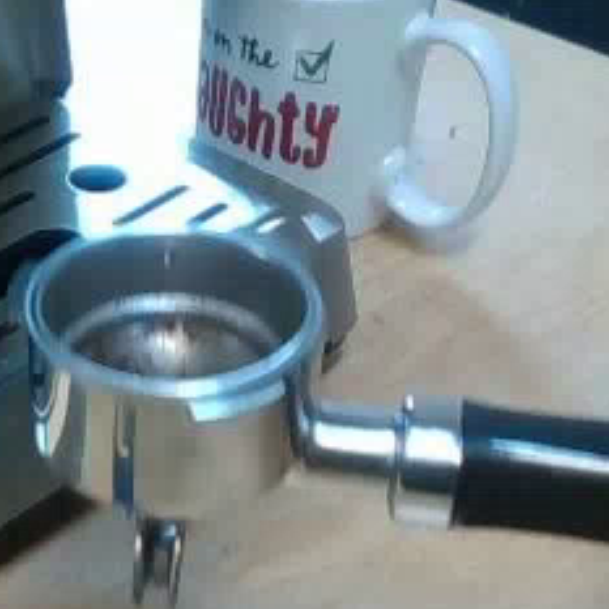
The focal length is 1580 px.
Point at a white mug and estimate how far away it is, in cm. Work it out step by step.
Position in the image: (320, 27)
Edge pixels: (199, 62), (510, 77)
Size in the image = sqrt((510 - 199)^2 + (77 - 62)^2) = 311 px
Physical size: about 10.9 cm
Depth = focal length * physical size / size in the image = 1580 * 10.9 / 311 = 55.4 cm
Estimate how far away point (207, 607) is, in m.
0.441
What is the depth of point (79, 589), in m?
0.445
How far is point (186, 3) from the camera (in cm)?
73.8
